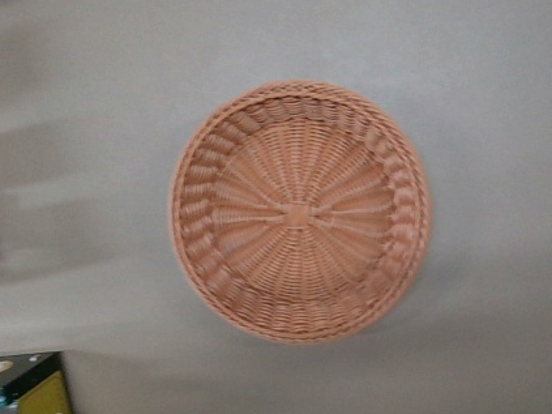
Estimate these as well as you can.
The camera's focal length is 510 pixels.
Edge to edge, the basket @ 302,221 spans 11.3 inches.
